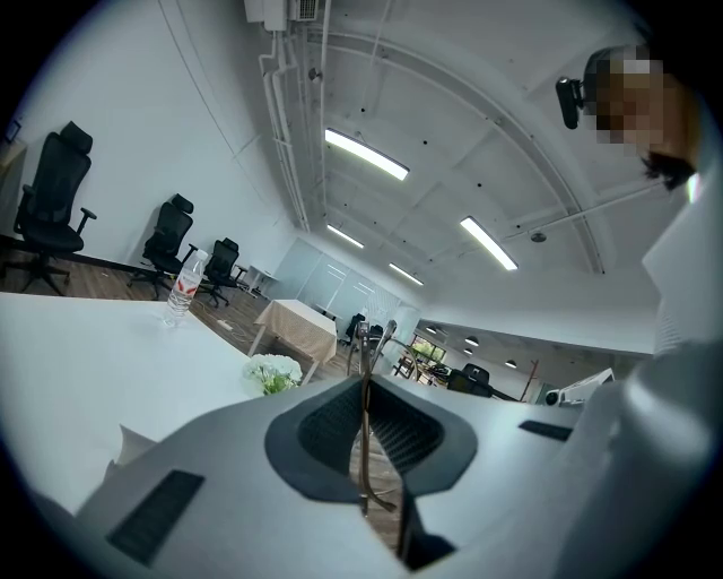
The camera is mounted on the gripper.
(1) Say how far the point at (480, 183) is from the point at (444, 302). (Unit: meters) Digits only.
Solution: 3.57
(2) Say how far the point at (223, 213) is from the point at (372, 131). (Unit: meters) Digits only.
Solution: 2.72
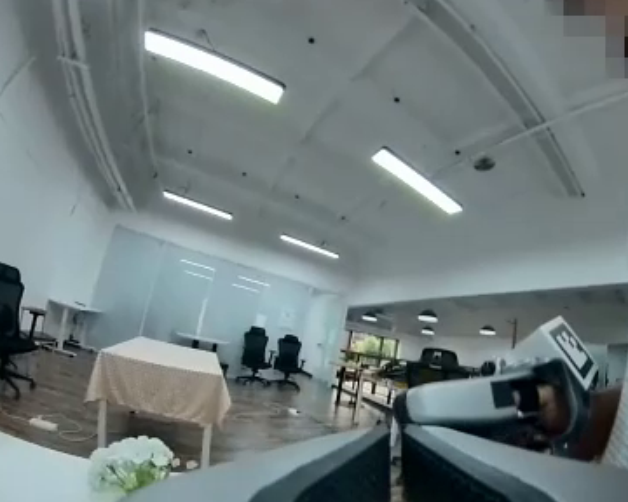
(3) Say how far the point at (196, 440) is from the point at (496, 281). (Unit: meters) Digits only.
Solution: 3.79
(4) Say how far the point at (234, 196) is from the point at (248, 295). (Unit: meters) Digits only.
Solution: 1.92
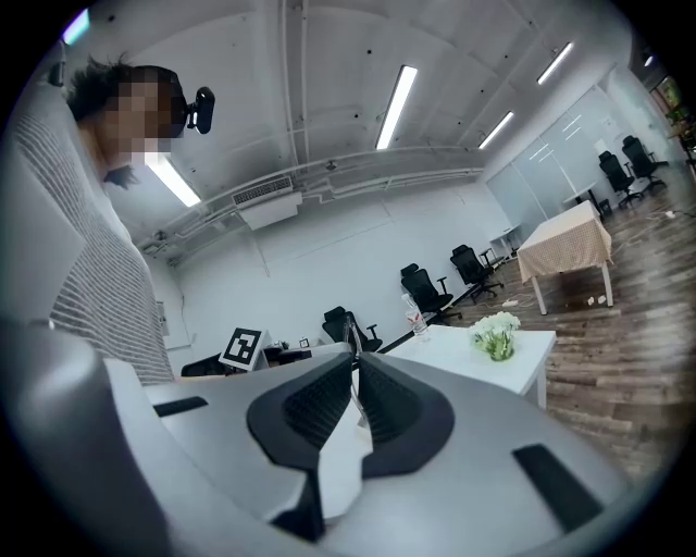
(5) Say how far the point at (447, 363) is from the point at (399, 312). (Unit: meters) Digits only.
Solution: 2.39
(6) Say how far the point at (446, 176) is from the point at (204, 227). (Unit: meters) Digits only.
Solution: 5.01
